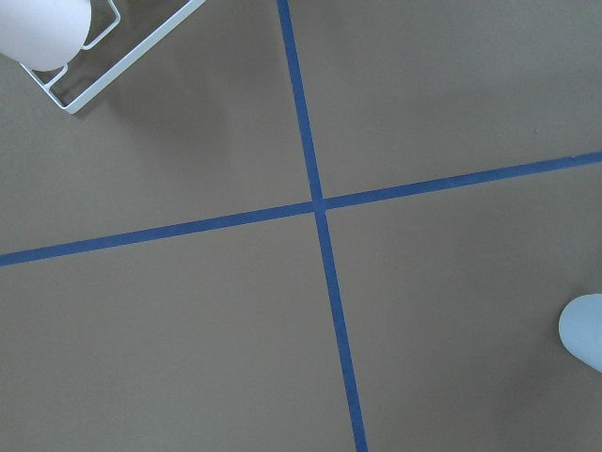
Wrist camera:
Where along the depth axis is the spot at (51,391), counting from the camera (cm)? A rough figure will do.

38 centimeters

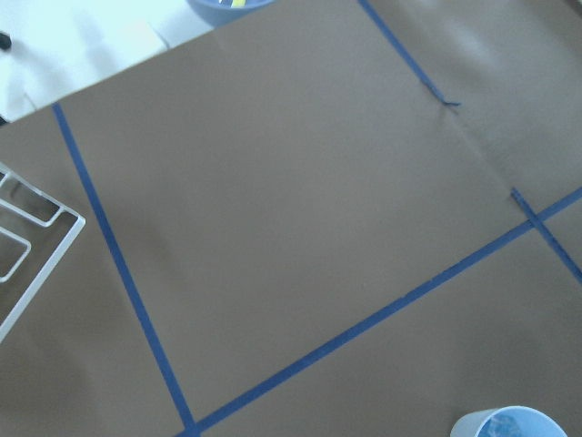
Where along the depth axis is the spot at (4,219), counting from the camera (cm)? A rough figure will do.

45 centimeters

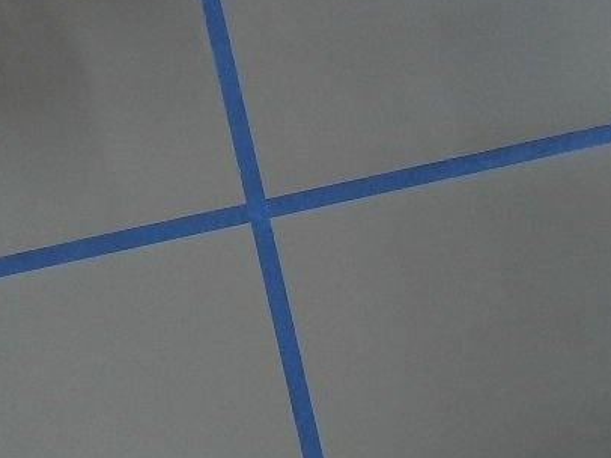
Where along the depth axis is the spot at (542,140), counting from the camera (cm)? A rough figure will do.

36 centimeters

